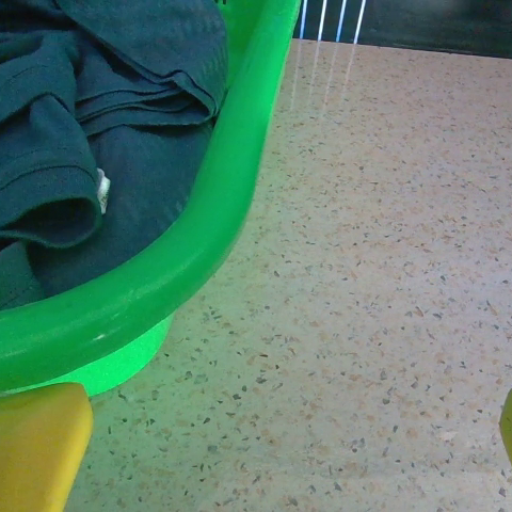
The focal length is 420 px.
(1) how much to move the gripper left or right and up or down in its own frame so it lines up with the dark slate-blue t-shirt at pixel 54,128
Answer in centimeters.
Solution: left: 10.5 centimeters, up: 4.1 centimeters
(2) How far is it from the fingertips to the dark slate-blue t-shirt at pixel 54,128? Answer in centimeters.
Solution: approx. 16.1 centimeters
